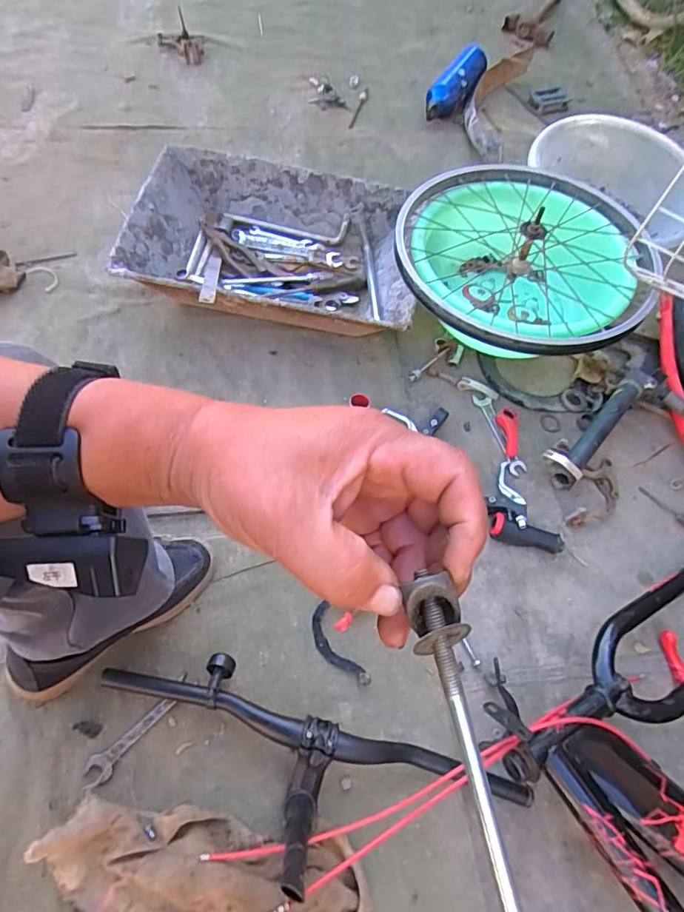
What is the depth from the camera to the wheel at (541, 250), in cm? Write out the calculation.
Opposite edges: (411, 291), (656, 291)
True size across the view ≈ 37.2 cm
Size in pixels = 656 - 411 = 245 px
Focal length ≈ 540 px
Distance = focal length * true size / size in pixels = 540 * 37.2 / 245 = 82.0 cm
